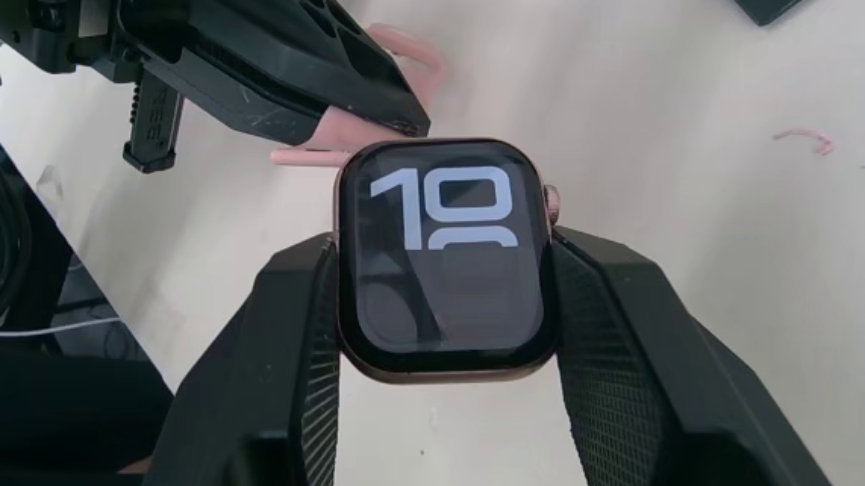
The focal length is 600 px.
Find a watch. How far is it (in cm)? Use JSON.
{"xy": [446, 286], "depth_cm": 9.2}
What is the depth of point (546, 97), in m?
0.173
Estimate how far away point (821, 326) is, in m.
0.122
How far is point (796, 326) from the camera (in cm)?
12.5
